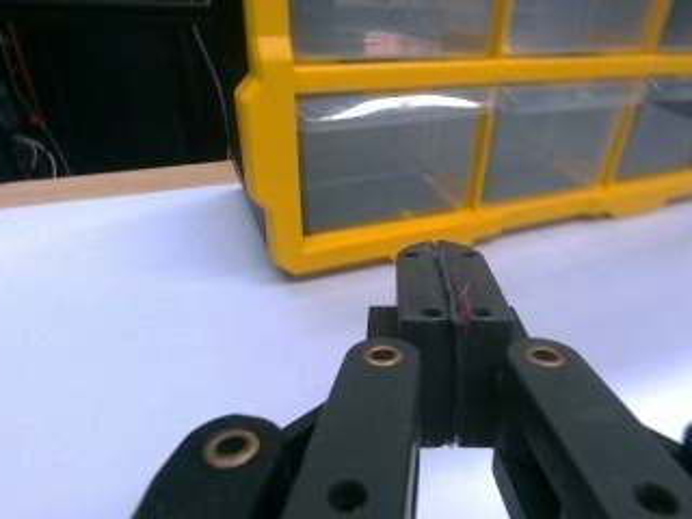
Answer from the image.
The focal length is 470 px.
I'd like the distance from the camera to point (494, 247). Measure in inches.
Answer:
about 13 inches
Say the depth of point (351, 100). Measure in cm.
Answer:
about 24 centimeters
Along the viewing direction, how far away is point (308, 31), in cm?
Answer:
about 22 centimeters
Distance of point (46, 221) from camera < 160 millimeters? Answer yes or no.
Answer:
no
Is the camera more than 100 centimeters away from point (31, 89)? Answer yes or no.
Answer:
yes
